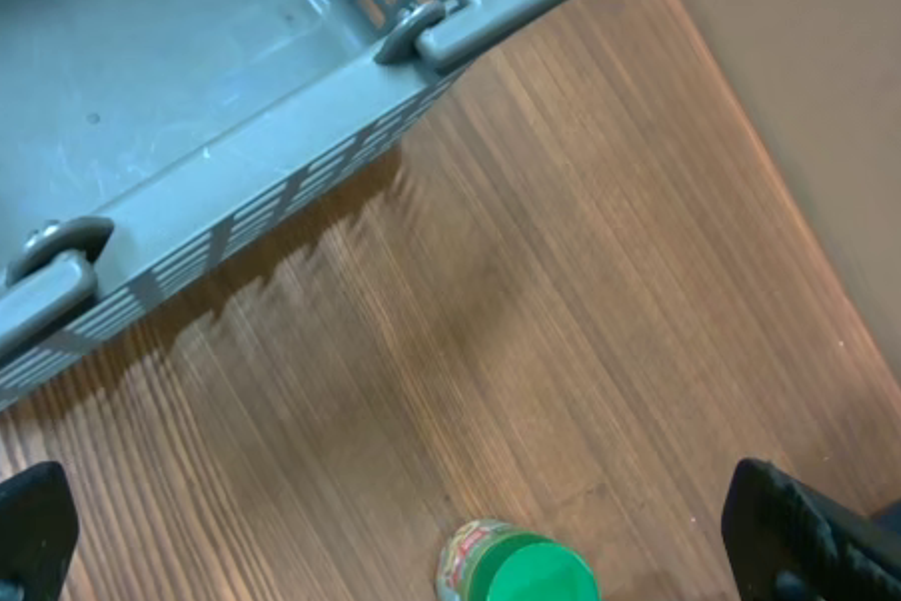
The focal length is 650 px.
Which way should a virtual pan shift the view, left or right, so that the grey plastic basket at pixel x=128, y=74 drifts toward the centre? Answer: Left.
Someone sees this photo reflected in a mirror. Which half, left or right, should they look at to find the part of the grey plastic basket at pixel x=128, y=74? Answer: Right.
If the arm jogs its gripper a bit to the left in the camera image, does that move it toward or away from the green lid? Answer: Away from.
With respect to the green lid, does a leftward slide of the gripper in the camera image move it toward it or away from it? Answer: Away from it.
